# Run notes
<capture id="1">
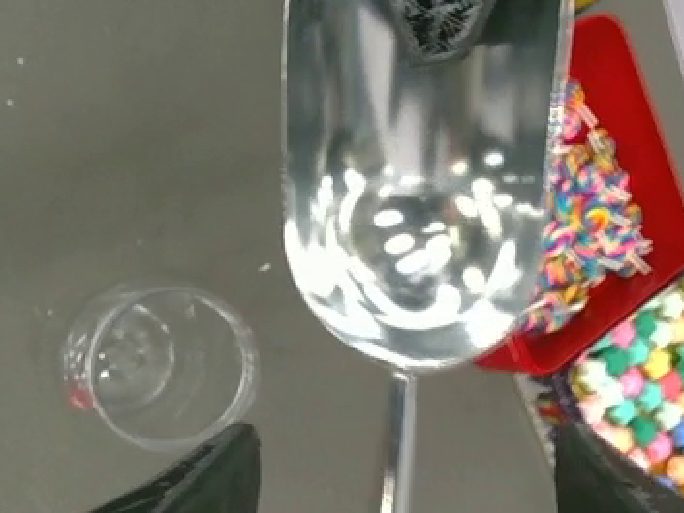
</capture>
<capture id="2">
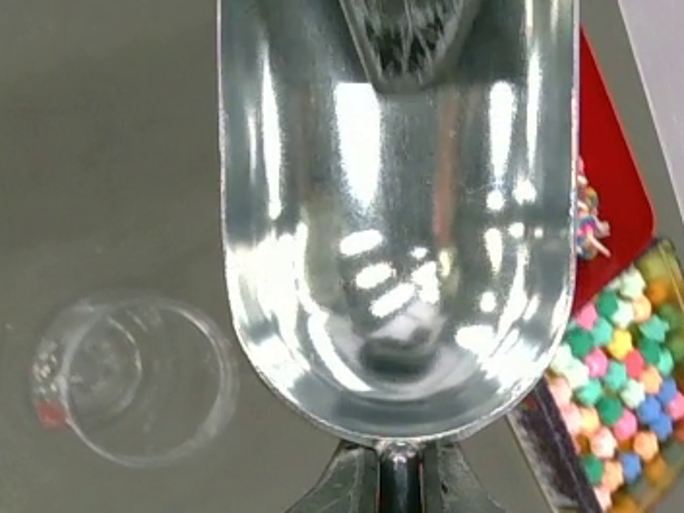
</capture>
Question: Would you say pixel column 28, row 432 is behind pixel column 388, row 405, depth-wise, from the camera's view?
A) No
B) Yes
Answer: B)

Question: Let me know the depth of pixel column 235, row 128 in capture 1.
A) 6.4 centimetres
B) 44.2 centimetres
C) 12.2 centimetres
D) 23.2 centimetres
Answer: B)

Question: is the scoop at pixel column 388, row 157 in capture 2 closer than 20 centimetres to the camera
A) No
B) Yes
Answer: B)

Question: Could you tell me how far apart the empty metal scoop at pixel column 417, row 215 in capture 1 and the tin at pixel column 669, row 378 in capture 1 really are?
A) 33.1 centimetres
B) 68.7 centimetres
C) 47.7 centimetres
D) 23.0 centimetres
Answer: C)

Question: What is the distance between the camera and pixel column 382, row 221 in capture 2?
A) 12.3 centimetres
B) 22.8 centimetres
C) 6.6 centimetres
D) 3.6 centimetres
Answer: A)

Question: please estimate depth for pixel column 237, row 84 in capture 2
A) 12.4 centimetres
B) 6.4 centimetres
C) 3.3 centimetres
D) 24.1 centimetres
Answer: A)

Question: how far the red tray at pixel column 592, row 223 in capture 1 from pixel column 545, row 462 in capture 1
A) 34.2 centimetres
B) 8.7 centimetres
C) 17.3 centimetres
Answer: C)

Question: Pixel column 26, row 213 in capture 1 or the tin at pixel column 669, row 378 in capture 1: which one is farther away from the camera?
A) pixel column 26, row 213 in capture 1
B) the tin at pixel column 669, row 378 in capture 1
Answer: B)

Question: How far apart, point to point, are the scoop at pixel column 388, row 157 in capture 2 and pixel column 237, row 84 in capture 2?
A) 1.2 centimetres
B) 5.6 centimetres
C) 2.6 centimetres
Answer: C)

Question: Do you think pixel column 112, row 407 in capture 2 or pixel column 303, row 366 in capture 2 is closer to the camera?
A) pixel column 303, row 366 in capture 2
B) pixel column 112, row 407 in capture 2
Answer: A)

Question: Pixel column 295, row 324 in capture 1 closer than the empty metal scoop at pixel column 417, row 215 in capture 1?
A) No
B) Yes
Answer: A)

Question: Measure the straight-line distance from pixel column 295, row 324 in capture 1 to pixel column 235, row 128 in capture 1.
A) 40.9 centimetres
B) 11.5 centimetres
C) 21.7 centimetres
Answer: B)

